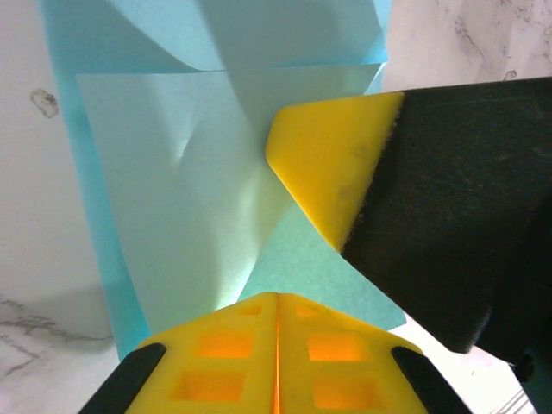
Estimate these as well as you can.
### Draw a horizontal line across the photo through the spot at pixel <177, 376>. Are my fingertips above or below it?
Above.

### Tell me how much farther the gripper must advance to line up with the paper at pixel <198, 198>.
About 1 cm.

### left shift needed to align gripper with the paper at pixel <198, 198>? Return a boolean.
True

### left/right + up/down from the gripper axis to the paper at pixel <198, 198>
Left: 2 cm, up: 3 cm.

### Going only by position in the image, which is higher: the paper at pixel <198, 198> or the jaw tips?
The paper at pixel <198, 198>.

